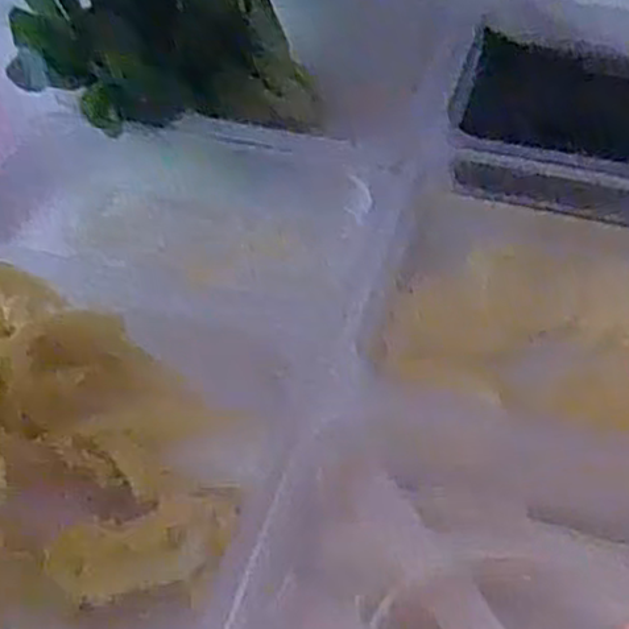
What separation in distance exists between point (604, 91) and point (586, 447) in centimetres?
45.7

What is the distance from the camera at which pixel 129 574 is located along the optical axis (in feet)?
2.112

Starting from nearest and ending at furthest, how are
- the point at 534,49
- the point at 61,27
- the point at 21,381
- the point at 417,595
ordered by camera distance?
the point at 417,595
the point at 21,381
the point at 61,27
the point at 534,49

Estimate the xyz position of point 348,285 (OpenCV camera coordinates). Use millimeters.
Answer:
(27, -23, 754)

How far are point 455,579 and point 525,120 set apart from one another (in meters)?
0.561

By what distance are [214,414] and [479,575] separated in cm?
21.4

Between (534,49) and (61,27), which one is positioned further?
(534,49)

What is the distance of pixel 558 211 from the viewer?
78.2cm

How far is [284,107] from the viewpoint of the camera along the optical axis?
3.123 feet

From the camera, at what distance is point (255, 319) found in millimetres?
725

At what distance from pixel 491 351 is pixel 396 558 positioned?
7.25 inches

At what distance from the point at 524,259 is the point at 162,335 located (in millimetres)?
291

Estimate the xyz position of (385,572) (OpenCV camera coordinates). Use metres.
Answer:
(0.045, 0.160, 0.608)

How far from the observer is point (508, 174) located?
0.794 m

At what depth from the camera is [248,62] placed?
0.932 metres

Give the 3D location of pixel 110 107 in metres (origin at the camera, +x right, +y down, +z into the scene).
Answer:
(-0.172, -0.175, 0.822)

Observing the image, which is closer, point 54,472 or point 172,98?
point 54,472

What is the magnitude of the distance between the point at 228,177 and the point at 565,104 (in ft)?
1.252

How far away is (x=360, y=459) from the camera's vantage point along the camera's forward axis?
25.97 inches

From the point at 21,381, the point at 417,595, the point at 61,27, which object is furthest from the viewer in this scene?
the point at 61,27

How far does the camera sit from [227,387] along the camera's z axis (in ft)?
2.290

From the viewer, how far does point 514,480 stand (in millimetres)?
651

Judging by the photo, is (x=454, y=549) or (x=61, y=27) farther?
(x=61, y=27)
